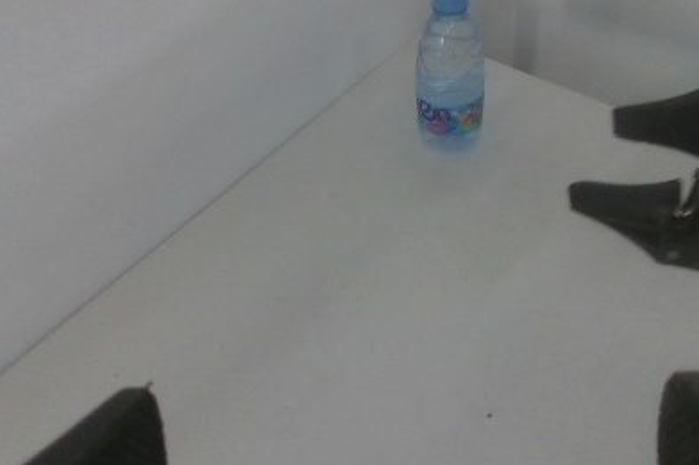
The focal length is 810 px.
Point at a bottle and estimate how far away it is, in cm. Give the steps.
Pixel: (449, 56)
Endpoints: (417, 64), (483, 64)
Apparent size = 483 - 417 = 66 px
Actual size ~ 6.1 cm
Distance from the camera = focal length * actual size / apparent size = 810 * 6.1 / 66 = 74.9 cm
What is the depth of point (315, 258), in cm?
74.2
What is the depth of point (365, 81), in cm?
90.3
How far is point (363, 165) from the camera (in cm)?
81.4
